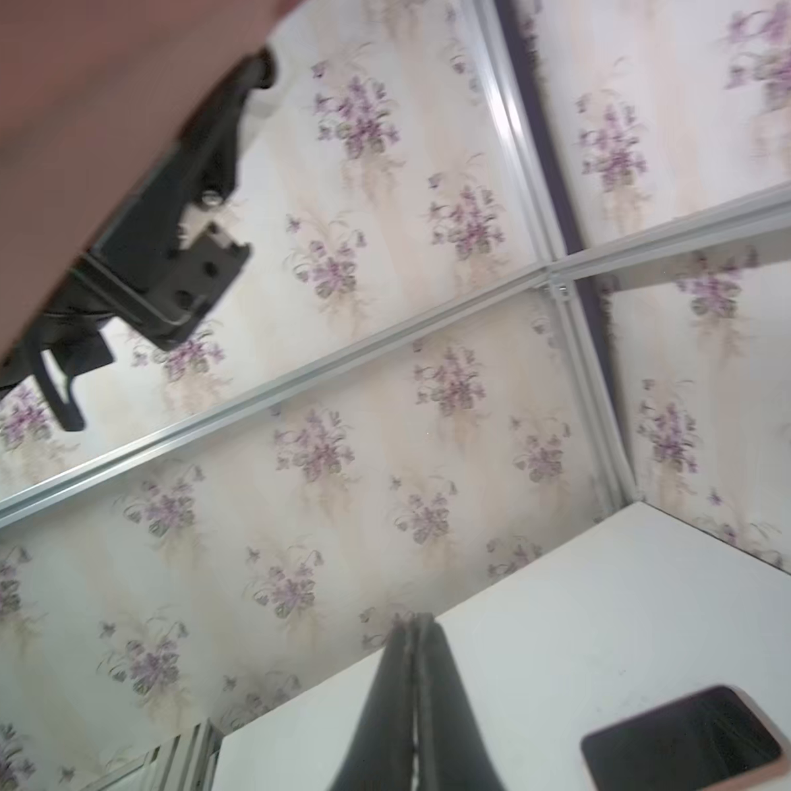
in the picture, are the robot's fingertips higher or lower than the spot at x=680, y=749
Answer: In the picture, the robot's fingertips appear higher than the spot at x=680, y=749.
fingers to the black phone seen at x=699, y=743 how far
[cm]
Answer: Close to 44.4 cm.
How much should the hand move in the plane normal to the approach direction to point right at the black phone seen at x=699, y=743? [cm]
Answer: You'd move 24.9 cm to the right and 33.3 cm down.
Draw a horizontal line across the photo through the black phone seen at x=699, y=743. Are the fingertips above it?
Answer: Yes.
